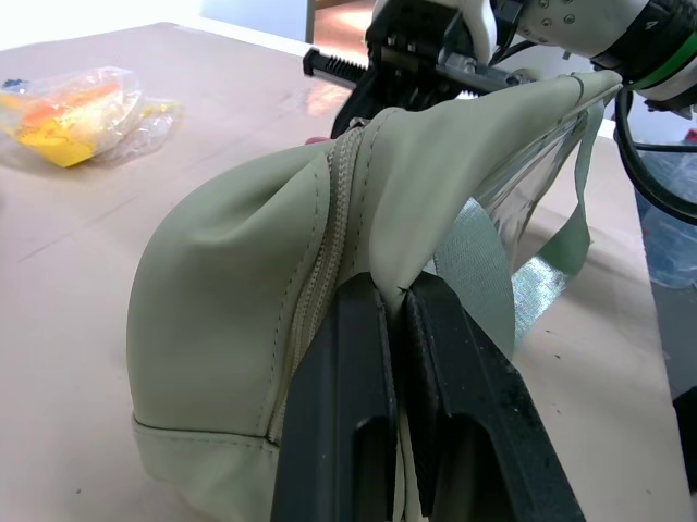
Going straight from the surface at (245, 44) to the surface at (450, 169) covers 754 millimetres.
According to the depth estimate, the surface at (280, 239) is 96 millimetres from the camera.
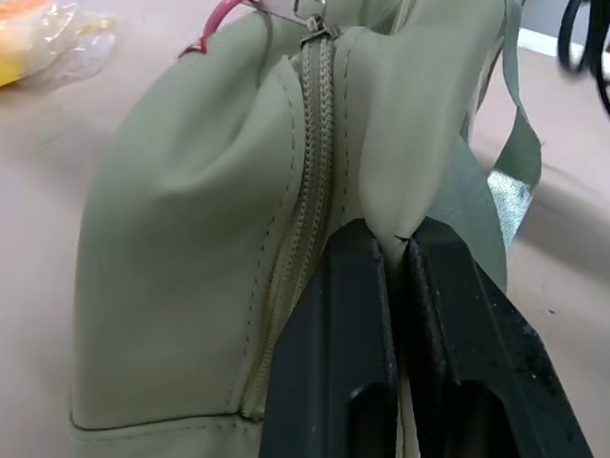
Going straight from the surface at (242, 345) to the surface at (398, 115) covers 58 millimetres.
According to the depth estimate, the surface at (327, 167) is 97 millimetres from the camera.
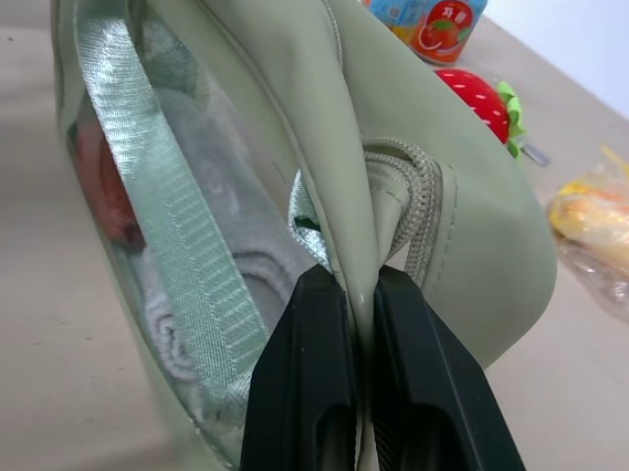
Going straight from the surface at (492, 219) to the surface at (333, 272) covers 47 millimetres.
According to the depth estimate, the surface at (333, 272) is 82 millimetres from the camera.
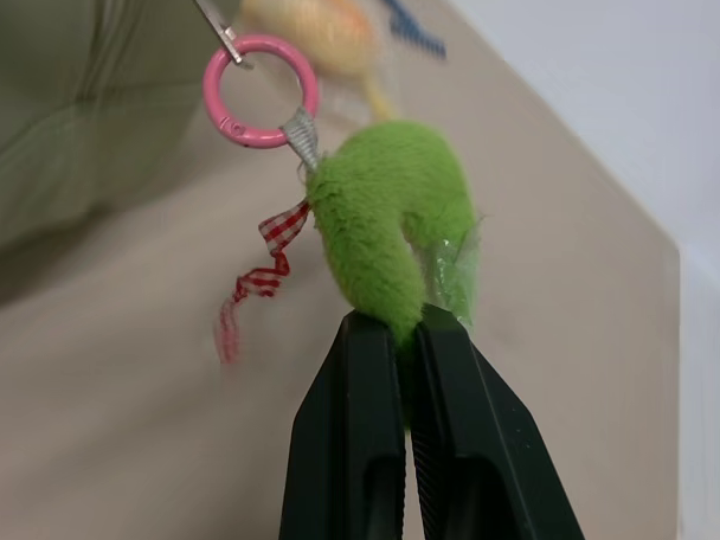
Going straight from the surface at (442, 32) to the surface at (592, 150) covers 223 millimetres.
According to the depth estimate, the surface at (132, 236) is 182 millimetres from the camera.
